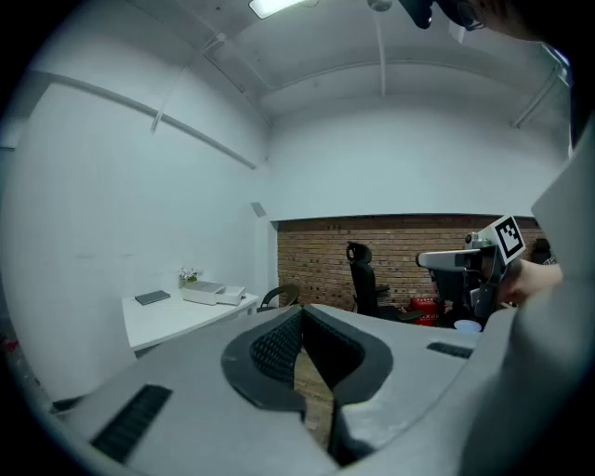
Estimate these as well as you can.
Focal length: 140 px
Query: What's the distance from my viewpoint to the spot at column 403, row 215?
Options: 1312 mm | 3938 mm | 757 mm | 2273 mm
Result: 1312 mm
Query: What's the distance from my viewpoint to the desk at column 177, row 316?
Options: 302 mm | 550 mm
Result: 550 mm
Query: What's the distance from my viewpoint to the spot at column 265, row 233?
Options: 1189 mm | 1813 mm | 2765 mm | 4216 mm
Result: 1813 mm
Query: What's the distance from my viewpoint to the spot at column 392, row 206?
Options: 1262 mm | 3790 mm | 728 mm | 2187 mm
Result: 1262 mm
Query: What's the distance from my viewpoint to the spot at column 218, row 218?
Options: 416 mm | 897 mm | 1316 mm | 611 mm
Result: 1316 mm
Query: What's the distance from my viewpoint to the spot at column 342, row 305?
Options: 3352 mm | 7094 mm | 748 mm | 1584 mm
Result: 1584 mm
